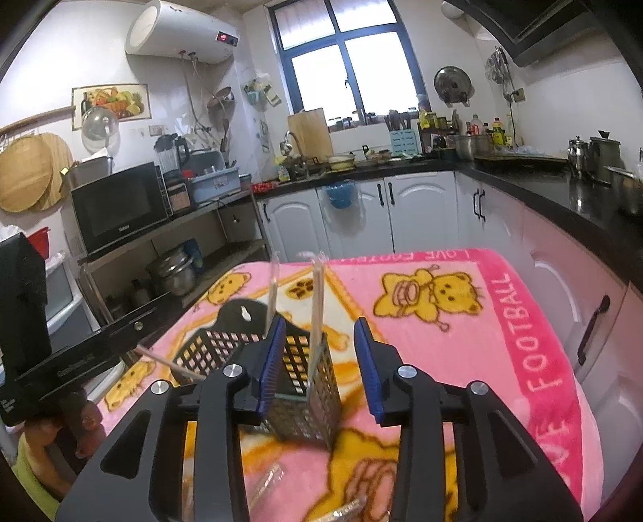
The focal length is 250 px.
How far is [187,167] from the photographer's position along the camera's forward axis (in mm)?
1211

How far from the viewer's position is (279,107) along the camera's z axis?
1780 millimetres

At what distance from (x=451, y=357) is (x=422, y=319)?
0.099m

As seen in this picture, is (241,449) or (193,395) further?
(241,449)

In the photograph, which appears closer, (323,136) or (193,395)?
(193,395)

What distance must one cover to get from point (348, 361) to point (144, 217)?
0.925m

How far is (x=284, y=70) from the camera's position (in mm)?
1678

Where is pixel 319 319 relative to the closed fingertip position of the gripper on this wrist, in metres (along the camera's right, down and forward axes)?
(-0.001, 0.014, 0.090)

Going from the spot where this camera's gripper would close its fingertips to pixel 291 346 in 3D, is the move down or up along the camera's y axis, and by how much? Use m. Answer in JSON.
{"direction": "down", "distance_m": 0.053}

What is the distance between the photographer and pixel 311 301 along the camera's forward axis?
52.0 cm

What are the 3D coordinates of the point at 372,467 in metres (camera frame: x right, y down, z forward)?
(0.055, 0.210, 0.184)

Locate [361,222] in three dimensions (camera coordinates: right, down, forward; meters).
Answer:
(0.249, -0.245, 1.444)

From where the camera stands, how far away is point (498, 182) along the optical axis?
1.732 feet

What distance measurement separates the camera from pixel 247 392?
2.78 inches

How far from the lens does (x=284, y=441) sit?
9.26 inches

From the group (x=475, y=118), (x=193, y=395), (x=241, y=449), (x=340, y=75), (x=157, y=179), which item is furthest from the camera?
(x=340, y=75)

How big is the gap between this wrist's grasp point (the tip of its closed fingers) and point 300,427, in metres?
0.153

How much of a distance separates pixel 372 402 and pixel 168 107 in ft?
6.226

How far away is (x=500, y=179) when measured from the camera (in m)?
0.507

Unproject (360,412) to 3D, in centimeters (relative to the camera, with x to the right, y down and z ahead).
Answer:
(5.0, 17.9, 25.5)

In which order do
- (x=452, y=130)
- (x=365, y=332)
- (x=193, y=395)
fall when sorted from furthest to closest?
(x=452, y=130)
(x=365, y=332)
(x=193, y=395)

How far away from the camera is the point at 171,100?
3.953 feet

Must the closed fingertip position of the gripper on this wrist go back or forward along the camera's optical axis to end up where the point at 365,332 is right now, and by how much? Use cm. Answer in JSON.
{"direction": "back", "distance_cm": 2.4}

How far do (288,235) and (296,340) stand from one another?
142.4 cm

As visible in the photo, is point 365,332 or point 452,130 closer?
point 365,332

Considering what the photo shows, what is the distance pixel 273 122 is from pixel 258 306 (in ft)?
6.750

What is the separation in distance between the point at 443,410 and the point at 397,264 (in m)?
0.547
